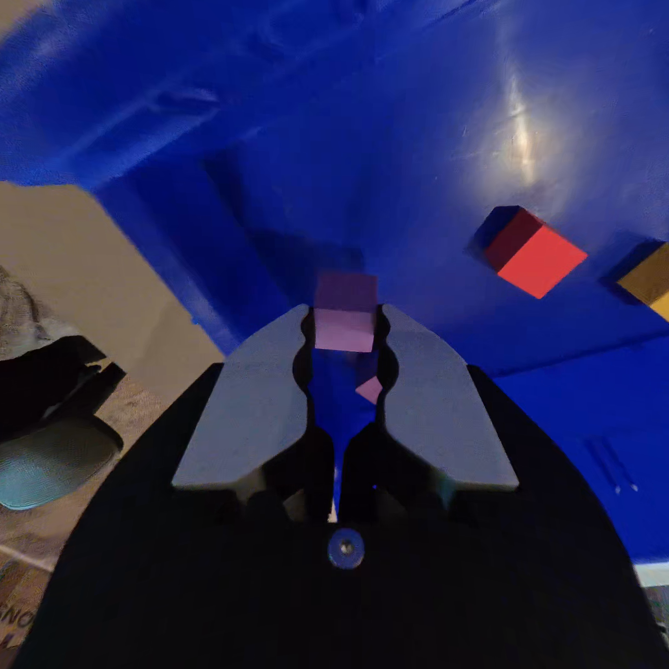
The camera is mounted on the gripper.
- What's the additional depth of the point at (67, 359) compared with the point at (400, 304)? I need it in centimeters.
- around 36.0 cm
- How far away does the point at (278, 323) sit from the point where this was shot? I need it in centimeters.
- around 11.4 cm
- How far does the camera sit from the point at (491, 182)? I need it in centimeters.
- around 14.0 cm
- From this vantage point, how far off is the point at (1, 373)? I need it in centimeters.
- around 45.6 cm
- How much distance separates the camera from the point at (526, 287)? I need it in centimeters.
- around 13.9 cm
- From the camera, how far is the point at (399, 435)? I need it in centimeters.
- around 7.2 cm
